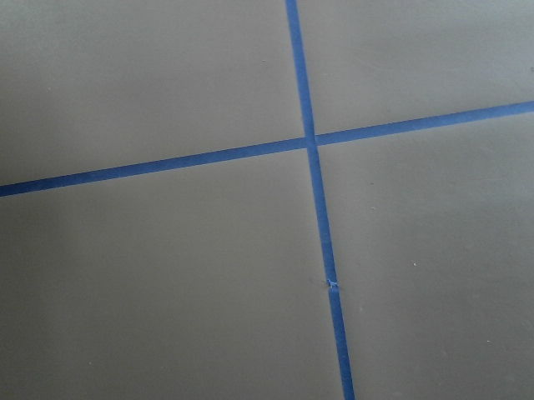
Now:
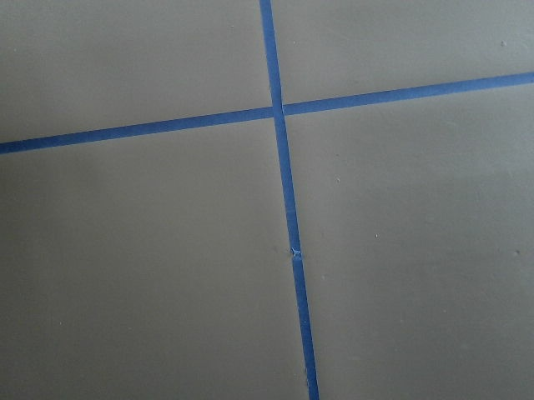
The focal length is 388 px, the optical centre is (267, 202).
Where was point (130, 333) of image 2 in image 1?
[163, 372]
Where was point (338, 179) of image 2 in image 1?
[373, 208]
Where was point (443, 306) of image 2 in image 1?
[486, 336]
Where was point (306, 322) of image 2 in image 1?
[345, 357]
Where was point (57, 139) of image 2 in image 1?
[90, 175]
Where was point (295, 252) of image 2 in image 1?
[332, 284]
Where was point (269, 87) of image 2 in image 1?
[302, 118]
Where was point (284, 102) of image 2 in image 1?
[317, 133]
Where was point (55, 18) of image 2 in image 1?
[88, 57]
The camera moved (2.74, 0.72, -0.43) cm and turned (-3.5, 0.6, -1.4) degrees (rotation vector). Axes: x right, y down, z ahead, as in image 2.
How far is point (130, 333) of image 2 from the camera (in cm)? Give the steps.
Same point in image 1: (163, 372)
Lens distortion: small
With the camera's turn undone = (163, 372) rotated by (3.5, -0.6, 1.4) degrees = (157, 342)
Disparity in x = 157 − 130 = 27 px
Pixels from centre = 157 − 267 = -110 px
Depth = (focal length × move right − pixels from centre × move ahead) / disparity = (388 × 2.74 − (-110) × (-0.43)) / 27 = (1063.12 − 47.3) / 27 = 1015.82 / 27 = 37.6 cm
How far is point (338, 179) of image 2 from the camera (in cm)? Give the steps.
Same point in image 1: (373, 208)
Lens distortion: small
With the camera's turn undone = (373, 208) rotated by (3.5, -0.6, 1.4) degrees = (369, 187)
Disparity in x = 369 − 338 = 31 px
Pixels from centre = 369 − 267 = 102 px
Depth = (focal length × move right − pixels from centre × move ahead) / disparity = (388 × 2.74 − 102 × (-0.43)) / 31 = (1063.12 − (-43.86)) / 31 = 1106.98 / 31 = 35.7 cm
